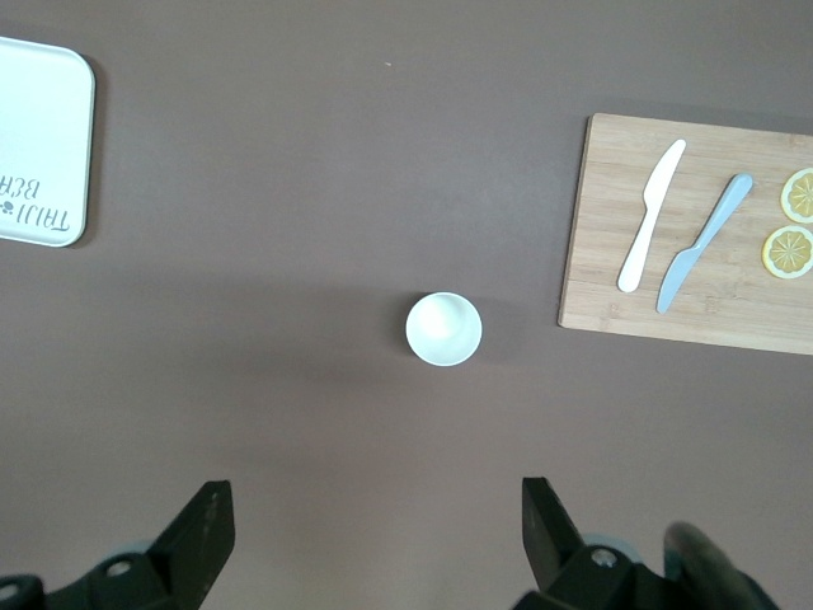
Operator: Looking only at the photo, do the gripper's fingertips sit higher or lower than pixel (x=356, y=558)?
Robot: Higher.
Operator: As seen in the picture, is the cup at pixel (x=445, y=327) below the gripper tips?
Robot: No.
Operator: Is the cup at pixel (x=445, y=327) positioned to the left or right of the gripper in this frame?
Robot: Right!
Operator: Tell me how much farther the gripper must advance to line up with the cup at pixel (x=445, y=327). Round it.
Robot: 0.40 meters.
